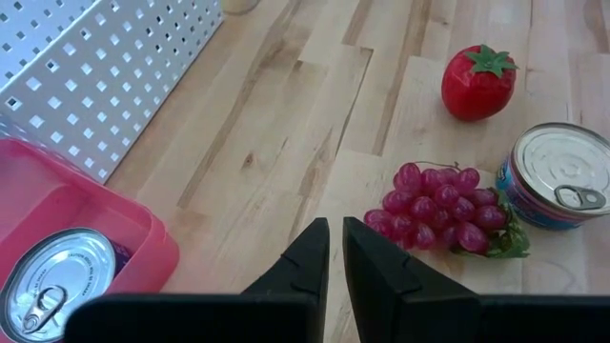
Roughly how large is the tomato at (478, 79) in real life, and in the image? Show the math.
Real size ≈ 6.9 cm
Edge pixels: (466, 120), (489, 48)
Apparent size = √((489 - 466)² + (120 - 48)²) = 76 px
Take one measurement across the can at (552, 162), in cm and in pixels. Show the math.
Real size ≈ 9.2 cm
Edge pixels: (552, 123), (552, 230)
Apparent size = 230 - 123 = 107 px
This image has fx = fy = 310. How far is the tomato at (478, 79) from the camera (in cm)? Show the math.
Depth = focal length · real size / apparent size = 310 · 6.9 / 76 = 28.1 cm
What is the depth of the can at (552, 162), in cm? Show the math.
Depth = focal length · real size / apparent size = 310 · 9.2 / 107 = 26.7 cm
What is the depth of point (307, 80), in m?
0.368
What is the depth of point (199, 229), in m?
0.283
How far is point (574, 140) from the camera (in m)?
0.257
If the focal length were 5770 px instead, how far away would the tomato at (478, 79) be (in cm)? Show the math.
Depth = focal length · real size / apparent size = 5770 · 6.9 / 76 = 523.9 cm
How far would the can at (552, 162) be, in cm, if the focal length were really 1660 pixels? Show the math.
Depth = focal length · real size / apparent size = 1660 · 9.2 / 107 = 142.7 cm
